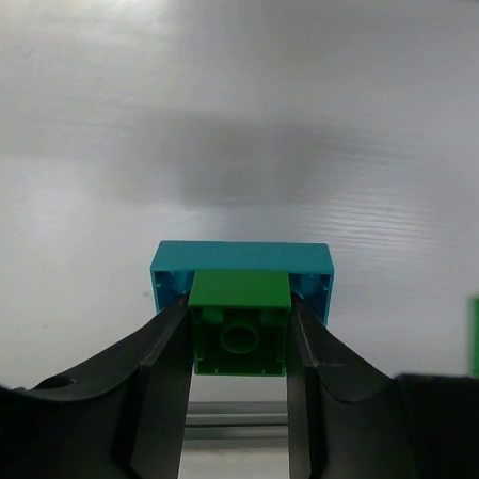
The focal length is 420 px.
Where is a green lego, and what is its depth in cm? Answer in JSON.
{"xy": [239, 308], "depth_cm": 13.0}
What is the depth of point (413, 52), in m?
0.18
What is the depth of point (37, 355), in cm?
24.6
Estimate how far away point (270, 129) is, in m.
0.20
